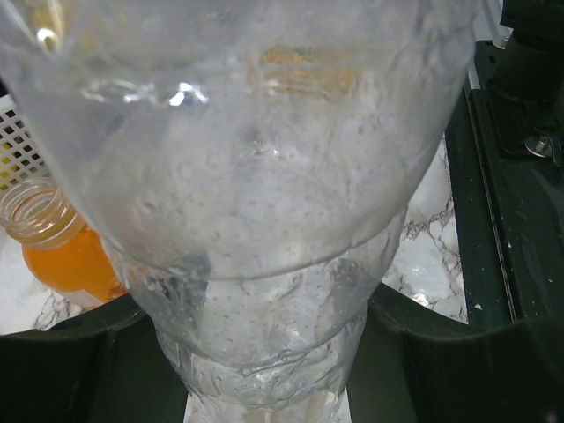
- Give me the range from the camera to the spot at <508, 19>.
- 305 millimeters
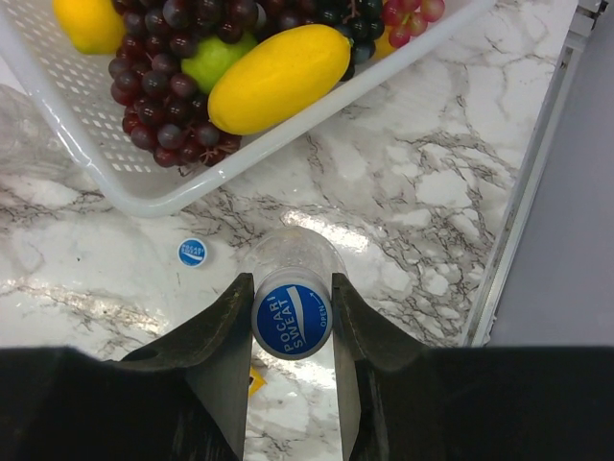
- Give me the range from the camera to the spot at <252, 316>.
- 126 millimeters
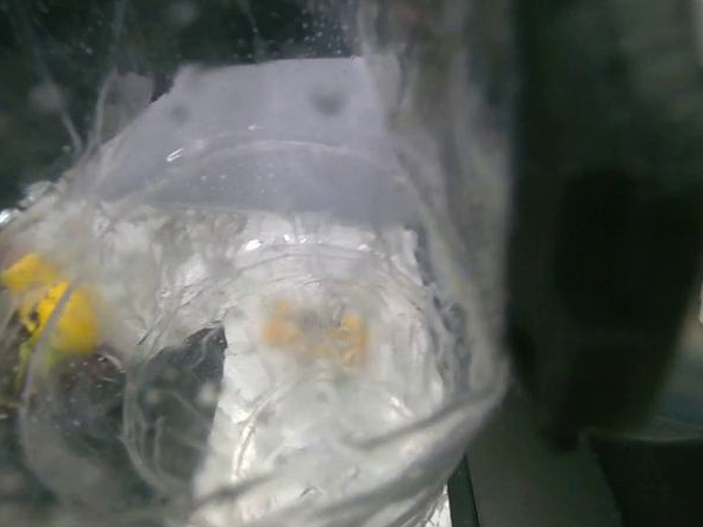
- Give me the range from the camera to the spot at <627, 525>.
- 59 millimeters
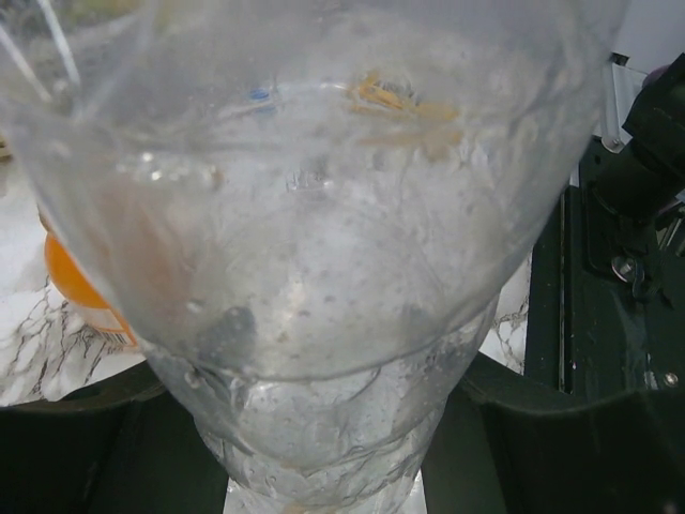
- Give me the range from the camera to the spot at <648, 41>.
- 570 millimeters
